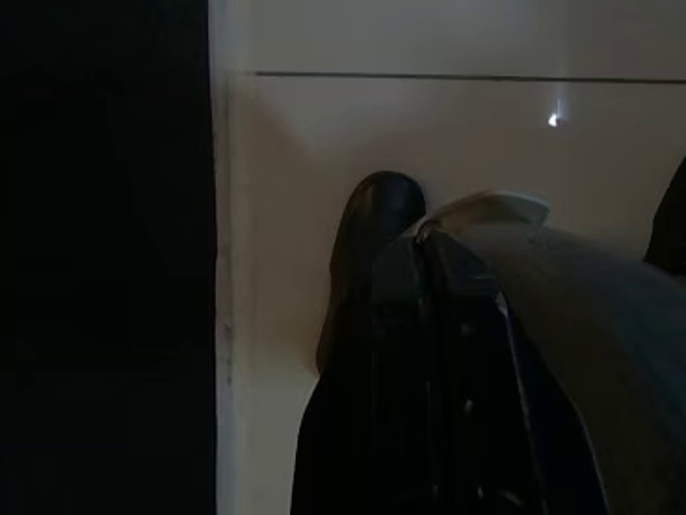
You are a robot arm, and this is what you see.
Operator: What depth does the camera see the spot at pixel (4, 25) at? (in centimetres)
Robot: 57 cm
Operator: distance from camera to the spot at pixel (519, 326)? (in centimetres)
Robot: 7 cm
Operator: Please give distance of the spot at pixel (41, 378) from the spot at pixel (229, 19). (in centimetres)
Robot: 32 cm
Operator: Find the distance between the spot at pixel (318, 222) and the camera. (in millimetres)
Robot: 621 mm
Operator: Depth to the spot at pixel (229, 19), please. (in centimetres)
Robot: 58 cm
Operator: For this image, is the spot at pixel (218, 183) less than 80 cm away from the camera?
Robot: yes
